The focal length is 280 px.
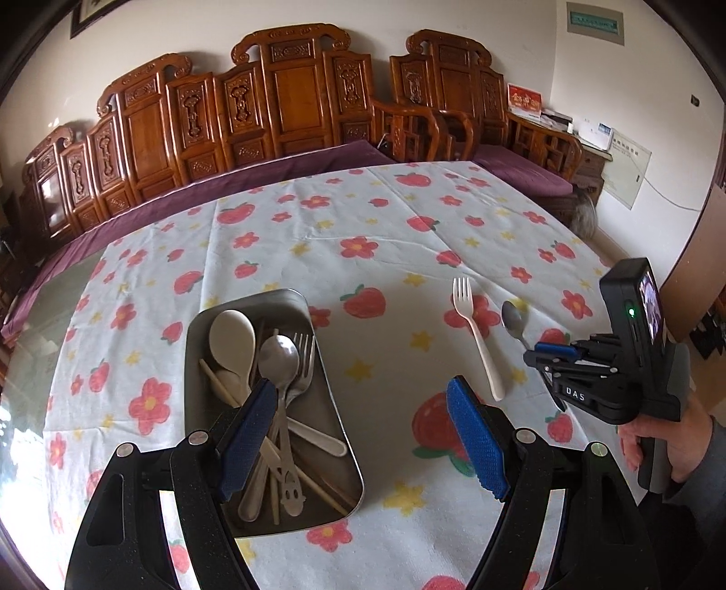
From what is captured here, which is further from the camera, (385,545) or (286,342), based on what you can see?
(286,342)

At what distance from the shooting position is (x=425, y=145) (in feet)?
2.621

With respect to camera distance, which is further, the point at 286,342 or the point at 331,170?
the point at 331,170

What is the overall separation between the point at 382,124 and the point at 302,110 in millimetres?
352

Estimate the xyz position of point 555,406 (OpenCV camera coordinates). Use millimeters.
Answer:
(198, 101, 224)

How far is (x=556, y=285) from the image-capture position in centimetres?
34.1

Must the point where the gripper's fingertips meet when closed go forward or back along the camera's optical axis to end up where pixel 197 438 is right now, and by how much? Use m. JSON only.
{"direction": "back", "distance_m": 0.061}

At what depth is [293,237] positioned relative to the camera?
416 millimetres

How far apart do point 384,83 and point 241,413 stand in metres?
1.440

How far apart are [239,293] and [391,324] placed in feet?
0.648

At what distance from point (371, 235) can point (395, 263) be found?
0.076 meters

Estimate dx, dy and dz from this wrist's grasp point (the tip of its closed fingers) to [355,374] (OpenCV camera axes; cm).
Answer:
(-0.6, 2.8, 13.1)

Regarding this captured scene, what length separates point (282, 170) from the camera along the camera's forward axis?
912 millimetres

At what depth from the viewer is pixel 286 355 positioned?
0.249 m

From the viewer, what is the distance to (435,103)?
107.8cm

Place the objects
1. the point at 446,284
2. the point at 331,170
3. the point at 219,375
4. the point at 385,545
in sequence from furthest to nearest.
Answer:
the point at 331,170
the point at 446,284
the point at 219,375
the point at 385,545

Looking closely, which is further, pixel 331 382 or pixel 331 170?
pixel 331 170

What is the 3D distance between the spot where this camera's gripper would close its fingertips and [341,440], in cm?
11.8

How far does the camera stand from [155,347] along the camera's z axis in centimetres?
27.9

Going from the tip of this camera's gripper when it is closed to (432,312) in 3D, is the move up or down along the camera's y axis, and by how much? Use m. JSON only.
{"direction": "up", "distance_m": 0.031}

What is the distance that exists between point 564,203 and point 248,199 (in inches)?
49.81

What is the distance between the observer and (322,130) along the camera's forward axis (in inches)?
40.96

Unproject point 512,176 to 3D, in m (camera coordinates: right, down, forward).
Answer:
(0.552, -0.489, 0.840)

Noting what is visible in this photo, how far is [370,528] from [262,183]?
96.7 centimetres

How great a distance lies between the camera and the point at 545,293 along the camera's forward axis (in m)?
0.329

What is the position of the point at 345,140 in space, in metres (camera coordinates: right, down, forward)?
(-0.079, -0.762, 1.095)

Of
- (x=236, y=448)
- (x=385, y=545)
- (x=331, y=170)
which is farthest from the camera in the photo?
(x=331, y=170)
